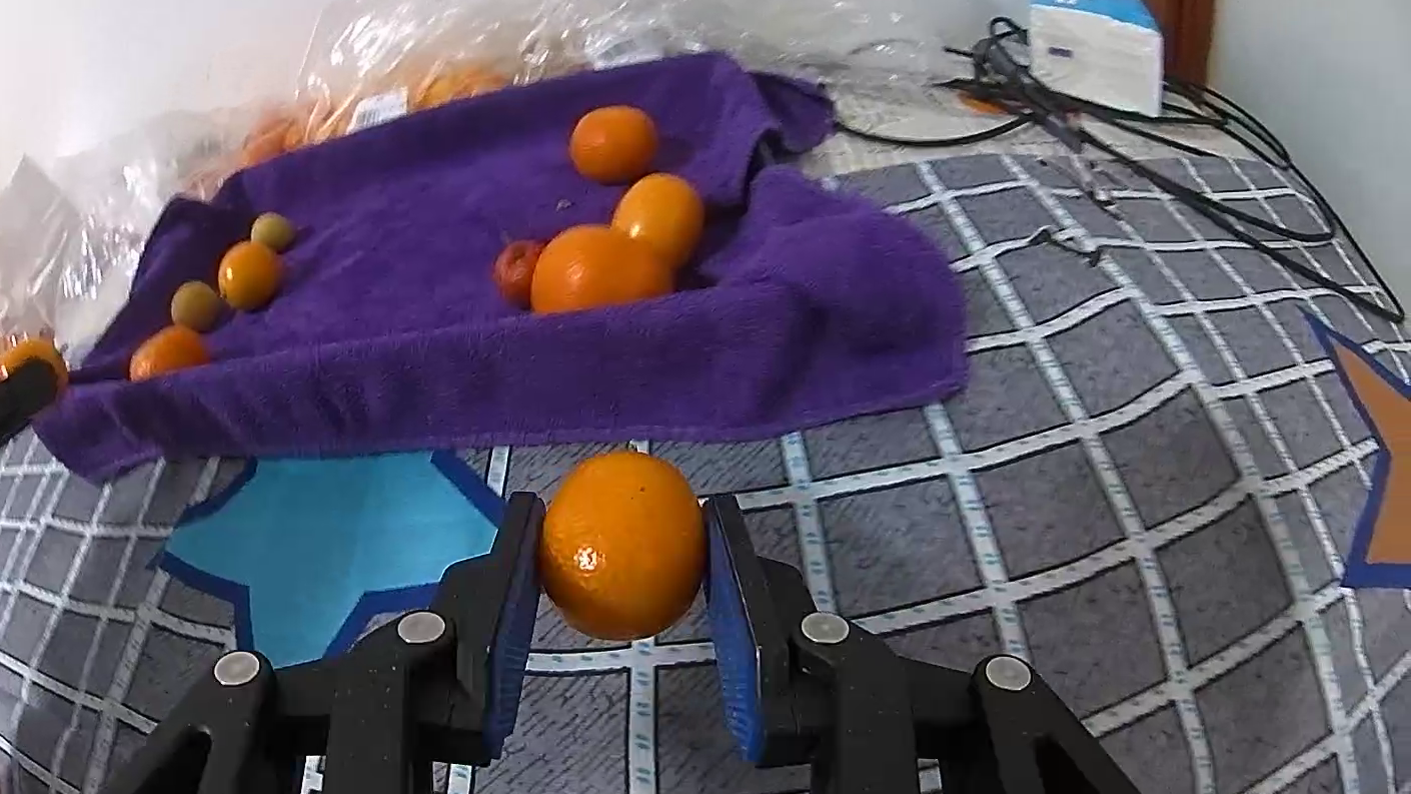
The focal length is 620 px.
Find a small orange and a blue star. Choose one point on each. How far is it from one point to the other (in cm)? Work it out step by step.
Small orange: at (612, 140), depth: about 26.0 cm
Blue star: at (312, 547), depth: about 17.1 cm
Offset across the image: about 18.1 cm
Depth offset = 26.0 - 17.1 = 8.9 cm
Total distance = sqrt(offset across the image^2 + depth offset^2) = sqrt(18.1^2 + 8.9^2) = 20.2 cm
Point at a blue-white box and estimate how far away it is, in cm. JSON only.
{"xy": [1091, 31], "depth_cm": 24.0}
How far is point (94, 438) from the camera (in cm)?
20.0
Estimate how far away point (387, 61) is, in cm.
39.0
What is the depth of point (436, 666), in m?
0.072
